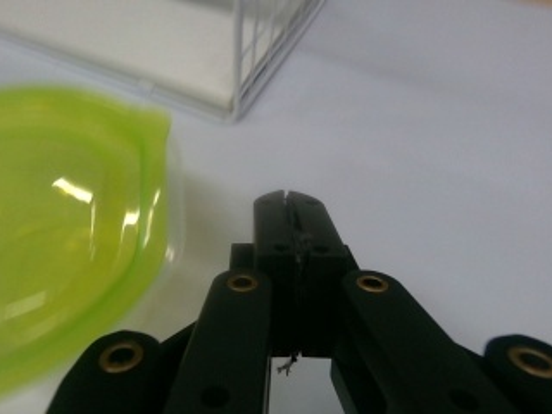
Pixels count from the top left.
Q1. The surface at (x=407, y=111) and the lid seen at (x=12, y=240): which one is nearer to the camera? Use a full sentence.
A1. In the comparison between the surface at (x=407, y=111) and the lid seen at (x=12, y=240), the closer to the camera is the lid seen at (x=12, y=240).

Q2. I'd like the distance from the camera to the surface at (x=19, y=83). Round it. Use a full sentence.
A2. From the lens, the surface at (x=19, y=83) is about 21 cm away.

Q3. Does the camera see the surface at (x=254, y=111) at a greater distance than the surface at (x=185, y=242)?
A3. yes

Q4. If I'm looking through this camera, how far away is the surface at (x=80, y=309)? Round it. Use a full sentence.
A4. Seen from the camera, the surface at (x=80, y=309) lies at a depth of 12 cm.

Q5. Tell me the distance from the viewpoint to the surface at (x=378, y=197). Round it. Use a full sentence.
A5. The distance from the camera to the surface at (x=378, y=197) is 19 cm.

